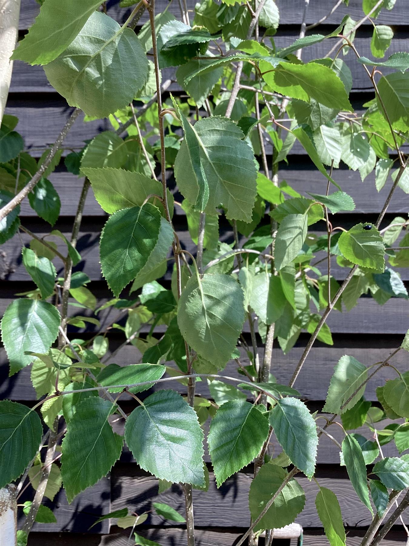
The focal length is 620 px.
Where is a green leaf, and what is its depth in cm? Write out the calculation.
Position in the image: (217, 168)
Opposite edges: (198, 121), (237, 219)
Apparent size = √((237 − 198)² + (219 − 121)²) = 105 px
True size ≈ 7.5 cm
Distance from the camera = focal length × true size ÷ apparent size = 620 × 7.5 ÷ 105 = 44.3 cm
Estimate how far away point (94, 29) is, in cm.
41.7
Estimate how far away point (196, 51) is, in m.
0.503
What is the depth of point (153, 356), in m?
0.589
